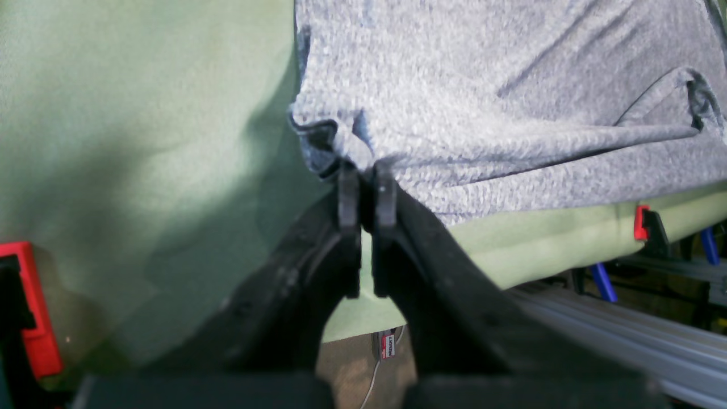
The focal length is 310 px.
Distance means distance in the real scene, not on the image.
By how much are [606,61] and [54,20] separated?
0.351 meters

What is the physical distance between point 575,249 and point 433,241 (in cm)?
24.1

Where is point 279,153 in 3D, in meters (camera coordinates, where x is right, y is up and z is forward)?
(-0.045, 0.027, 0.155)

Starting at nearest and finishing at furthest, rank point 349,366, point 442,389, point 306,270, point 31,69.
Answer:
point 442,389 < point 306,270 < point 31,69 < point 349,366

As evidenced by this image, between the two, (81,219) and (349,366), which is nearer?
(81,219)

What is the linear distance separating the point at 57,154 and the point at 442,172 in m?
0.175

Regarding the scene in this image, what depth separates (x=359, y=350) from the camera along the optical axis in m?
1.040

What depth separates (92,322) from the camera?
0.426ft

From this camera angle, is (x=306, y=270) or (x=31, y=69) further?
(x=31, y=69)

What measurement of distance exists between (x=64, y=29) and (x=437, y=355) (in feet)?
0.589

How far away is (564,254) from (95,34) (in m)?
0.323

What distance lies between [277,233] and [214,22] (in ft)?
0.339

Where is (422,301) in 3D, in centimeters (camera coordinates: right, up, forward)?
(1.3, -2.3, 7.4)

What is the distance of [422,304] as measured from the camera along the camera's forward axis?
74 mm

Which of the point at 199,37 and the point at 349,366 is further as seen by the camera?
the point at 349,366

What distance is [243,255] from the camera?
0.151 metres

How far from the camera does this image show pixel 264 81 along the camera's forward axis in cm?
15.0

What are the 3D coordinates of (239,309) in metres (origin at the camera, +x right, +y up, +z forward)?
(-0.026, -0.020, 0.062)

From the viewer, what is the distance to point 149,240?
0.136 m

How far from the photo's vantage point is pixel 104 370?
132 millimetres

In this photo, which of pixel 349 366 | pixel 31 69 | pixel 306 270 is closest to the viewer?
pixel 306 270

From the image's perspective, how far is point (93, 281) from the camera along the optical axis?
129 millimetres

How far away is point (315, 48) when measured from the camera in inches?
5.95
